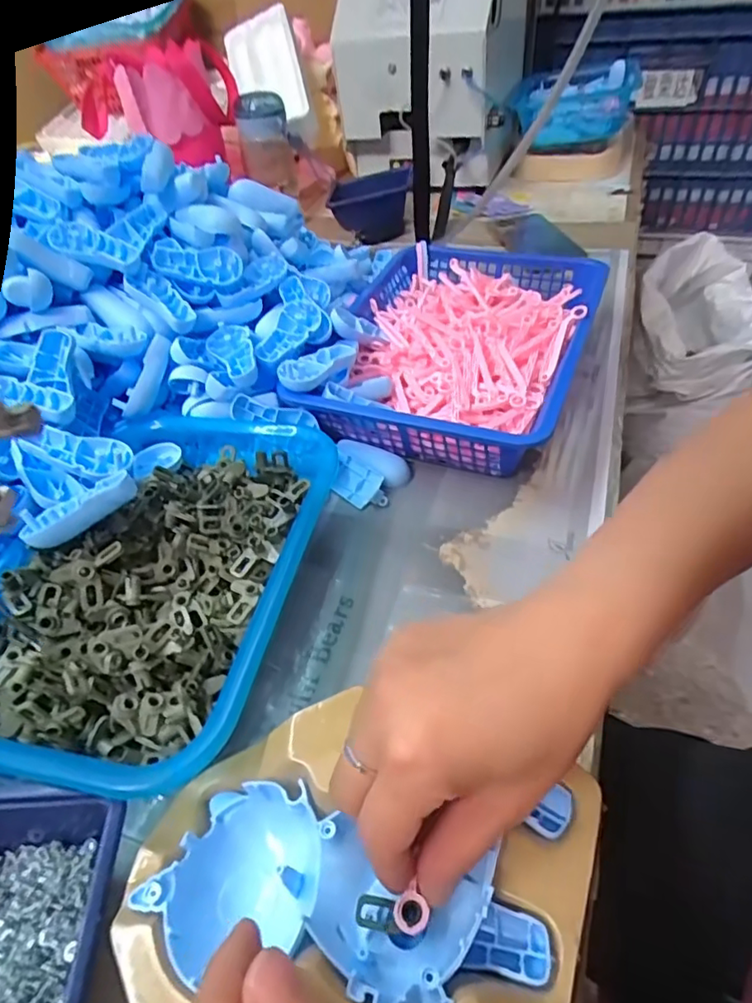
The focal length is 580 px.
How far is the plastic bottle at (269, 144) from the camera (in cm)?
82.9
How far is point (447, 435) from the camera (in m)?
0.49
